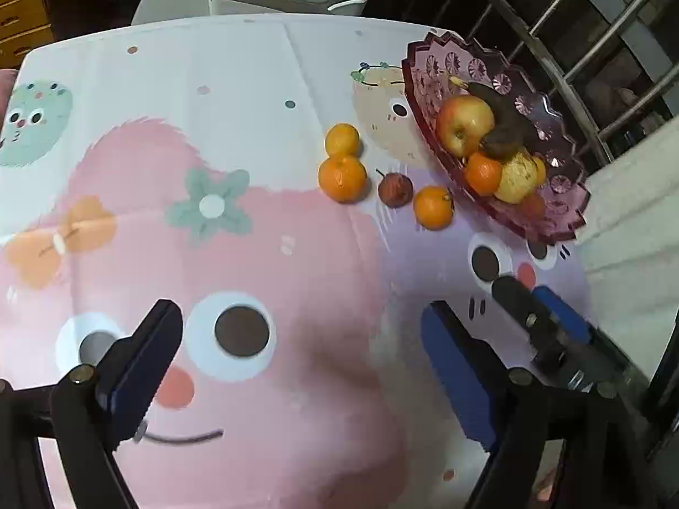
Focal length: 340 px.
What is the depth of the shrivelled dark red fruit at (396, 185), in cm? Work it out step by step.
Physical span ≈ 3.3 cm
Endpoints: (396, 172), (396, 208)
Apparent span = 208 - 172 = 36 px
Depth = focal length · physical span / apparent span = 340 · 3.3 / 36 = 31.2 cm
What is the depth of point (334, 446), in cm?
21.9
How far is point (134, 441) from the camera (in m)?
0.191
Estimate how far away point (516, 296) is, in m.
0.161
